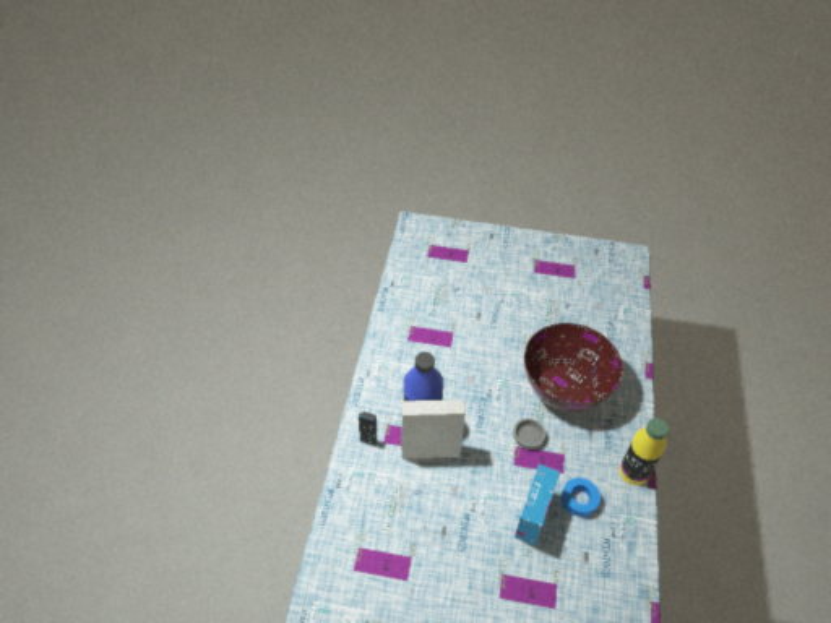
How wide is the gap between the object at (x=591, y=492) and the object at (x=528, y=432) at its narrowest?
0.076 m.
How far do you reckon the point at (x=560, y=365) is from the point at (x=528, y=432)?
0.155 m.
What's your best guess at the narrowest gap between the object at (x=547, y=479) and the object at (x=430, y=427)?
0.124 m.
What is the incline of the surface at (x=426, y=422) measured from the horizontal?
89 degrees.
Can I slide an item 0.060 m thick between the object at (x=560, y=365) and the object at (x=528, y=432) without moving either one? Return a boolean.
False
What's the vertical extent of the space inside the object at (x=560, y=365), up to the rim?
0.080 m.
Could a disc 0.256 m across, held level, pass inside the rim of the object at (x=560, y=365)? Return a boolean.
False
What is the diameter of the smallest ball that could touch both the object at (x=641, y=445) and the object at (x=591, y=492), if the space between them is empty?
0.054 m.
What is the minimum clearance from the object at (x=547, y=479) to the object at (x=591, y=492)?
0.014 m.
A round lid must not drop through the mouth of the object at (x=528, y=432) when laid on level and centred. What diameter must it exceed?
0.045 m.
